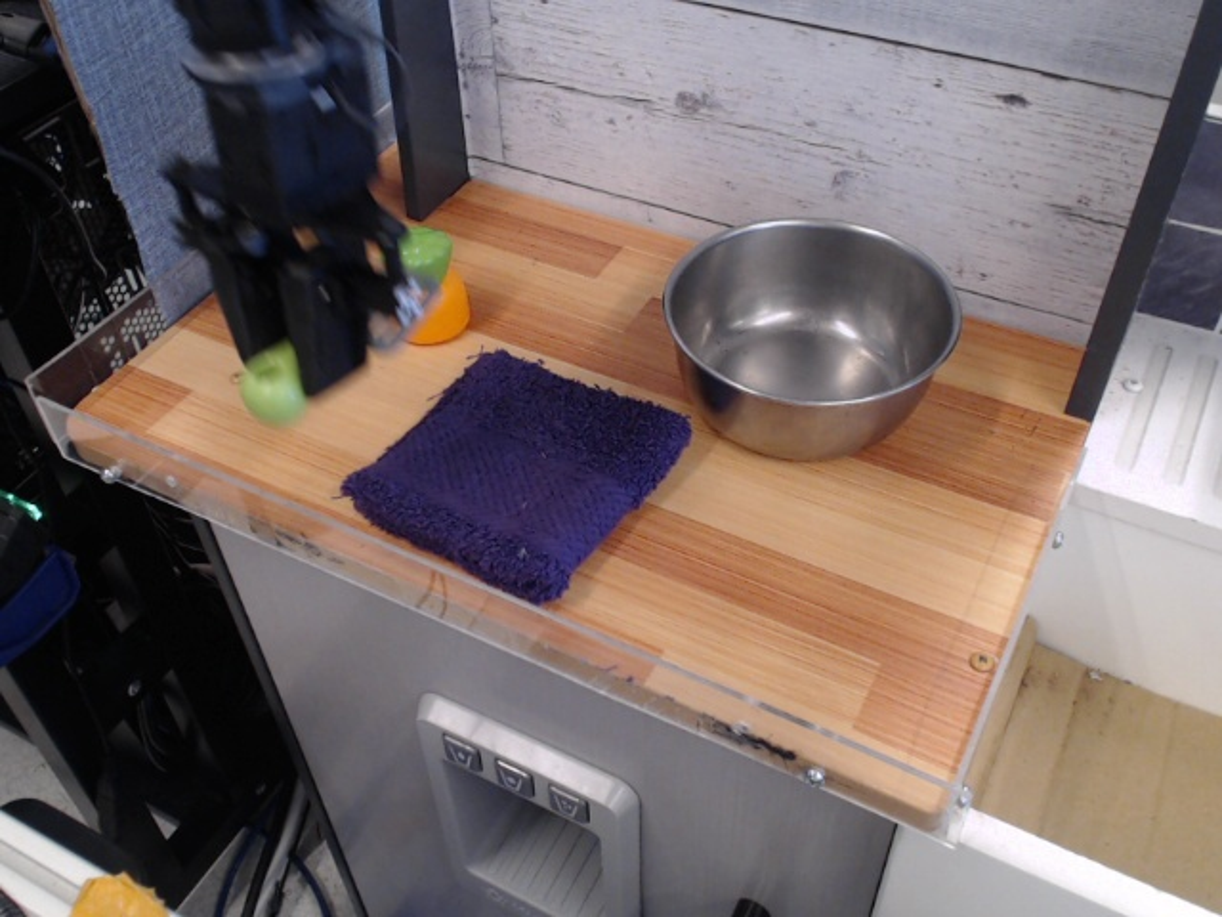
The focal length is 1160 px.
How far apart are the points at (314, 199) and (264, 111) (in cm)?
3.4
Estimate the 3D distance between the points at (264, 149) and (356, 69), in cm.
4.2
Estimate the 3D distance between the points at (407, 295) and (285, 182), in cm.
5.0
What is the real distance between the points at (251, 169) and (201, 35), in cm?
4.0
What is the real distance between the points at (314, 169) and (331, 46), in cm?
3.7
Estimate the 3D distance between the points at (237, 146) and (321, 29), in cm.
5.1
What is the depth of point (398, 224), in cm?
35.2
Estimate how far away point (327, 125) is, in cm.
36.3
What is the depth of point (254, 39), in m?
0.33
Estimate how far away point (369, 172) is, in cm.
38.5
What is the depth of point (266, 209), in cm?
36.2
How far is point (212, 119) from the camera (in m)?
0.35
